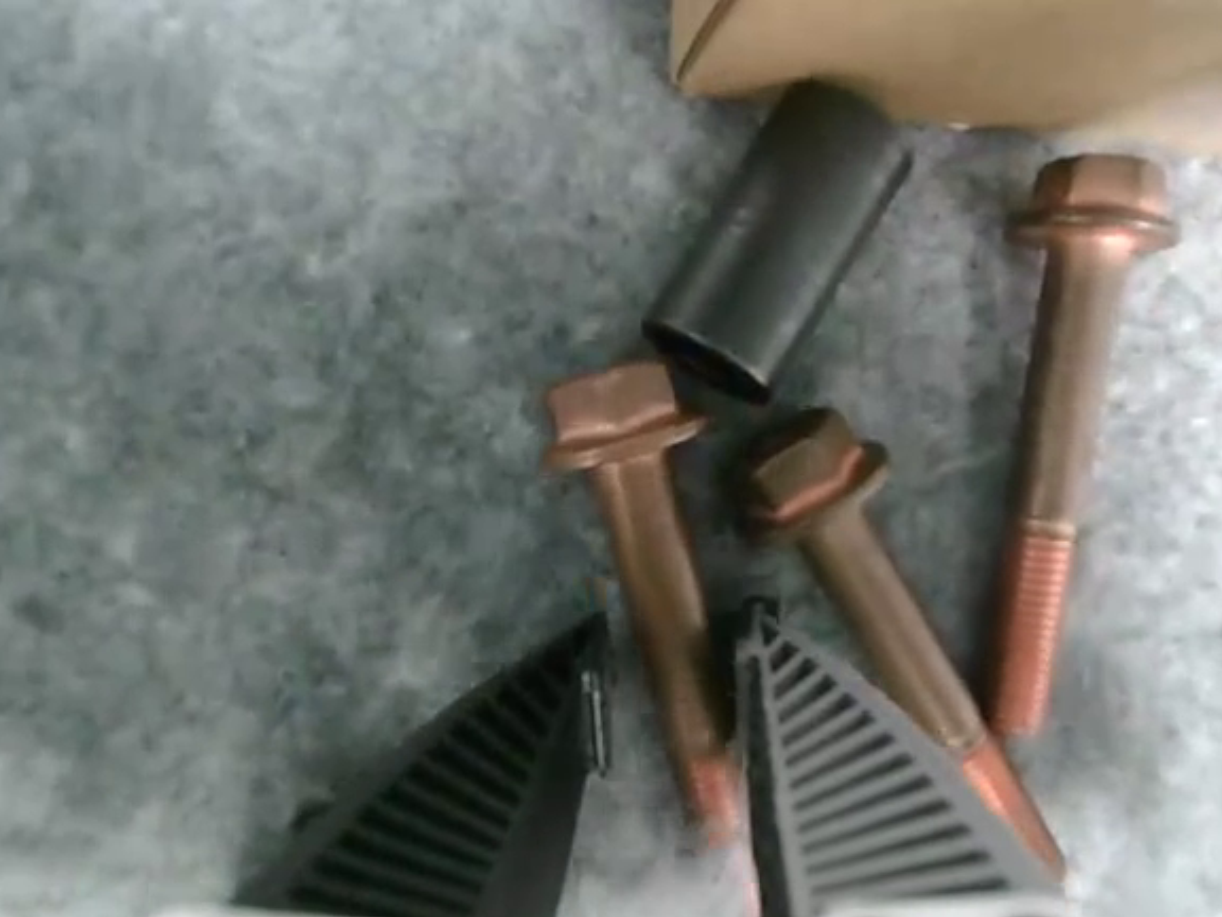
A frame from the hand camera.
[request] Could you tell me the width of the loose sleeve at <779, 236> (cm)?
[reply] 1.7
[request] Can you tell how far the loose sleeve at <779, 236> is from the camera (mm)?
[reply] 106
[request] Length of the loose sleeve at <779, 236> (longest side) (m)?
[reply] 0.036
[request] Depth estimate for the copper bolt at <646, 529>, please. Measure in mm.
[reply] 110
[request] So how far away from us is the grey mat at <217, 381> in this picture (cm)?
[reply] 10.7
